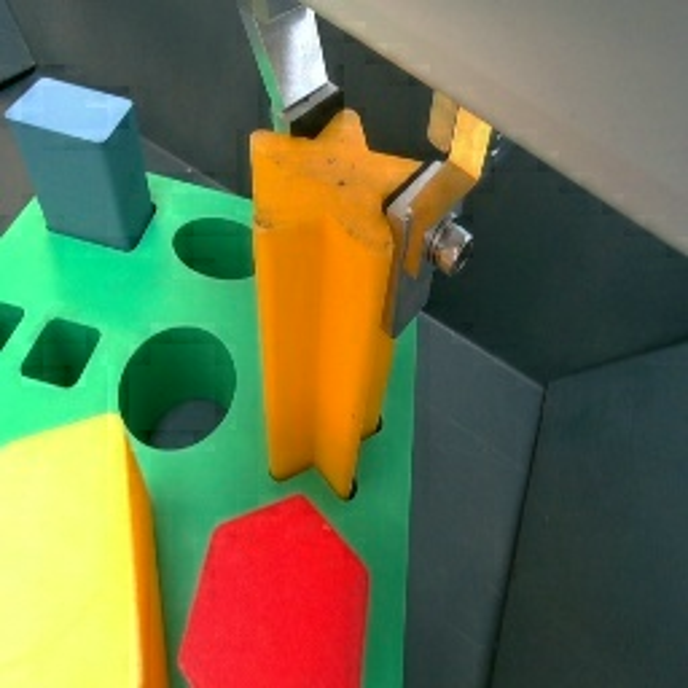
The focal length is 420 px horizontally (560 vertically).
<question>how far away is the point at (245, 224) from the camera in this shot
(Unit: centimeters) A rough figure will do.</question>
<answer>26</answer>
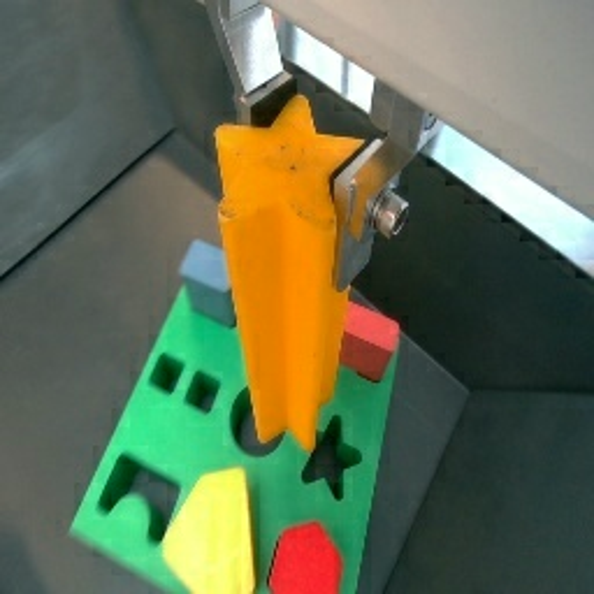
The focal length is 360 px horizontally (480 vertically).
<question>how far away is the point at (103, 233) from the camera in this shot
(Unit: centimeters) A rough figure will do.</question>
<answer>47</answer>
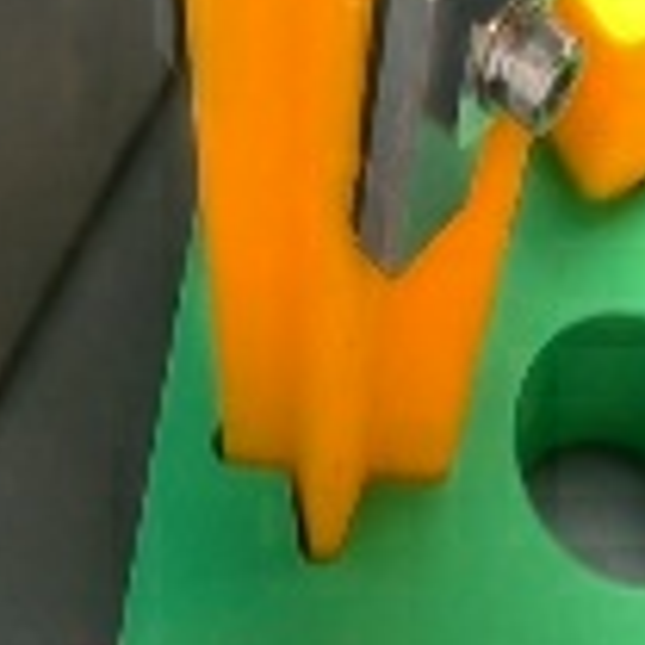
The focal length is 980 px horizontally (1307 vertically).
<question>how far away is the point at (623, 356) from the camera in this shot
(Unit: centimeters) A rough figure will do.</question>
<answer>25</answer>
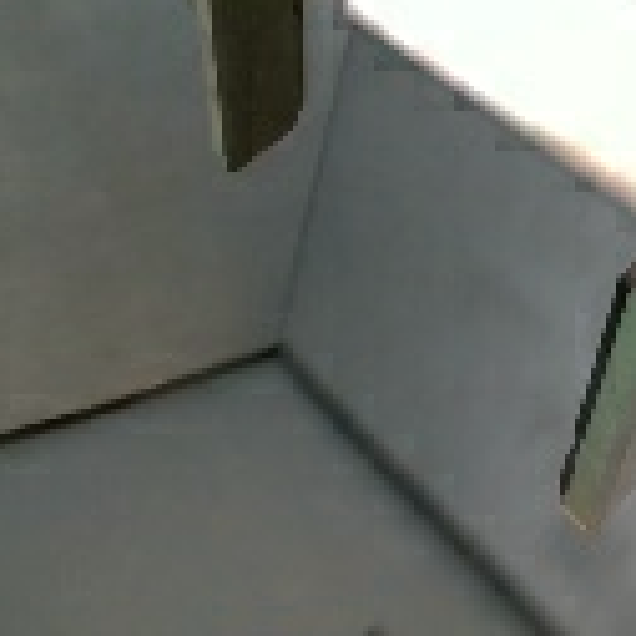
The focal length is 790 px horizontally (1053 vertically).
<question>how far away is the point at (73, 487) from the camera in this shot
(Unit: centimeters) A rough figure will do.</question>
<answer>44</answer>
